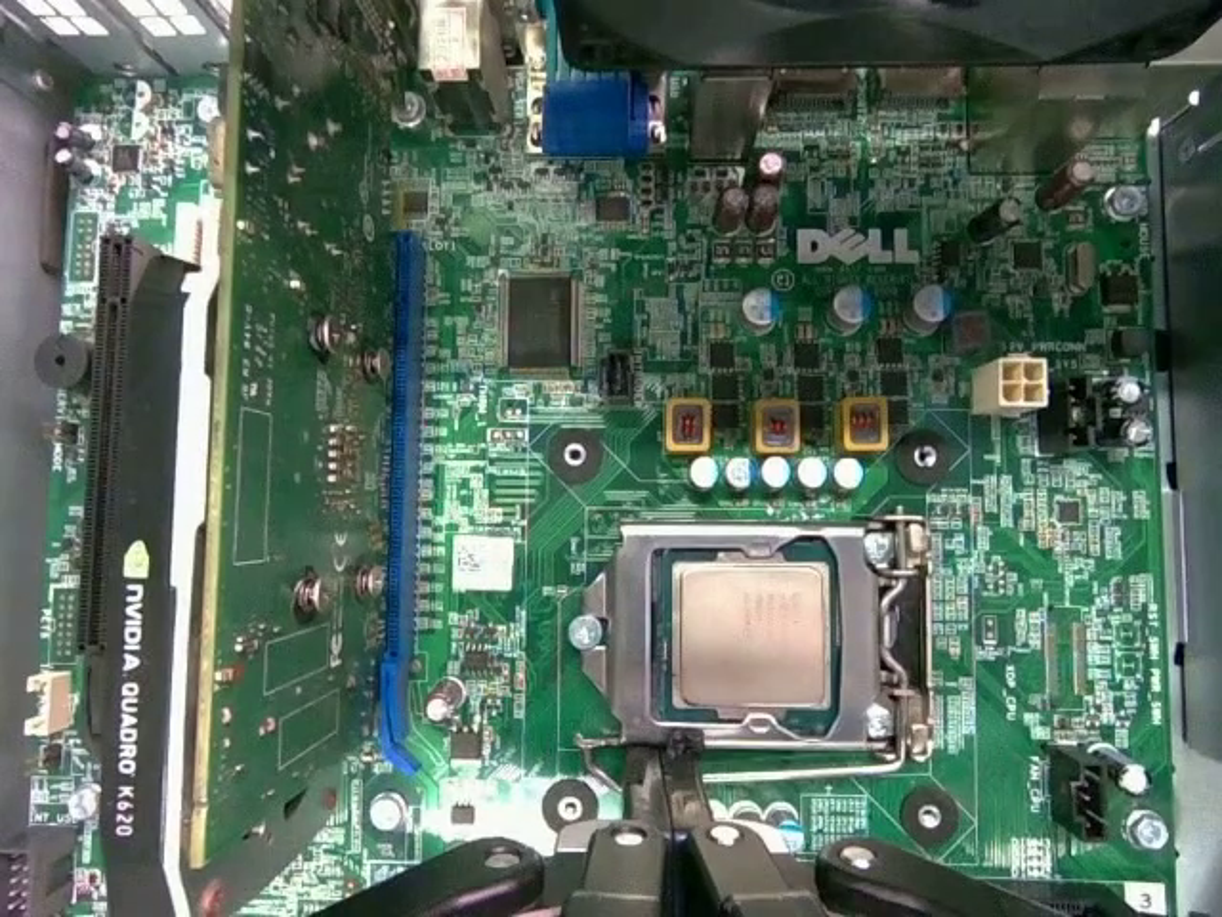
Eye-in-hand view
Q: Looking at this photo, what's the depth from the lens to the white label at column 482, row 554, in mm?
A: Looks like 164 mm.
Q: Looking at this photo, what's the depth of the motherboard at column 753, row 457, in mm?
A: Looks like 160 mm.
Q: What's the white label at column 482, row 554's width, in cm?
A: Just about 1.3 cm.
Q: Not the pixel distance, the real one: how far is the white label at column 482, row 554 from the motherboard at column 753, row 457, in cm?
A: Somewhere around 6.2 cm.
